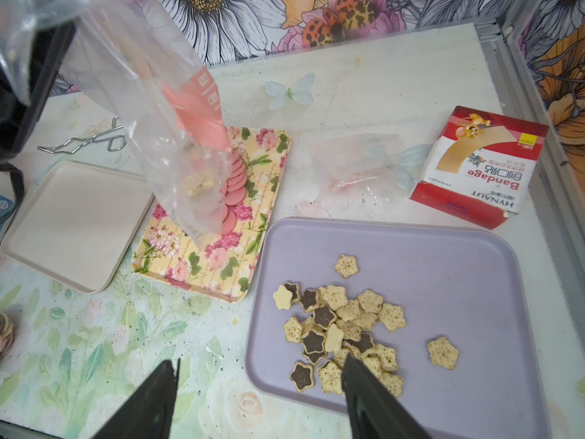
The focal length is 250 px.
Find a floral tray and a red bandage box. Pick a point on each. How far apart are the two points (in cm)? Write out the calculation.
Floral tray: pixel (214, 270), depth ≈ 37.8 cm
Red bandage box: pixel (485, 154), depth ≈ 31.6 cm
Offset across the image ≈ 39.0 cm
Depth offset = 37.8 − 31.6 = 6.2 cm
Distance = √(offset across the image² + depth offset²) = √(39.0² + 6.2²) = 39.5 cm
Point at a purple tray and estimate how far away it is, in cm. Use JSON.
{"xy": [448, 273], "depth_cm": 30.7}
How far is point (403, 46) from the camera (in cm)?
47.7
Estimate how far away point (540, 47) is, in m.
0.421
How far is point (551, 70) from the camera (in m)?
0.399
